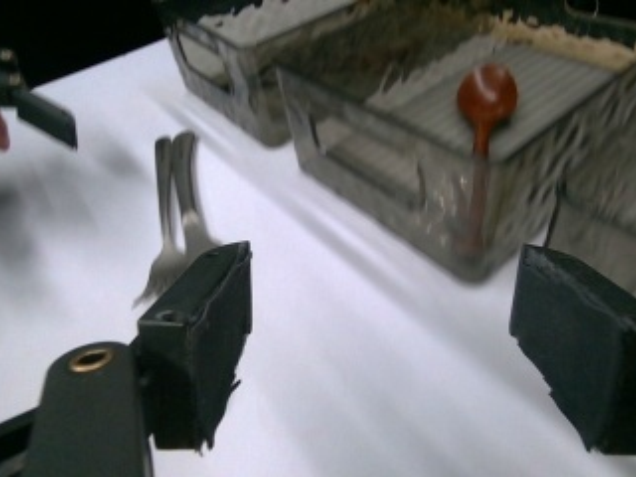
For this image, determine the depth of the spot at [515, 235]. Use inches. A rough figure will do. 8 in
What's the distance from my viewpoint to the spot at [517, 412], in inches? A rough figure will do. 6 in
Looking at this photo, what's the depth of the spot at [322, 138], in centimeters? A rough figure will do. 24 cm
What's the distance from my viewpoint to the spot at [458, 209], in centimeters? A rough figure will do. 18 cm
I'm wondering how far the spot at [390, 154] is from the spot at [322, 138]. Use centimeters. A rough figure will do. 5 cm
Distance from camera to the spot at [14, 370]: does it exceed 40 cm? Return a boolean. False
